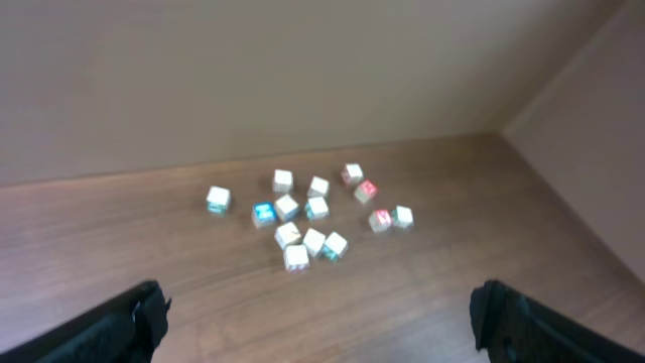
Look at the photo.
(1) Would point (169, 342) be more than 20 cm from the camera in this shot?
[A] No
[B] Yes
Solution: B
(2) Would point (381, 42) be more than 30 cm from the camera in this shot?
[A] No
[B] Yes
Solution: B
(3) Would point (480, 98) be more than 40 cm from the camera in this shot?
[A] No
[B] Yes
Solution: B
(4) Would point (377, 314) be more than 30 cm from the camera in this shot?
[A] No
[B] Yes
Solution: B
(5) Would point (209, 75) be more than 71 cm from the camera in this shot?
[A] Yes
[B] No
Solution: B
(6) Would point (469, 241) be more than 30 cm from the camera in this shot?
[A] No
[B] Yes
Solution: B
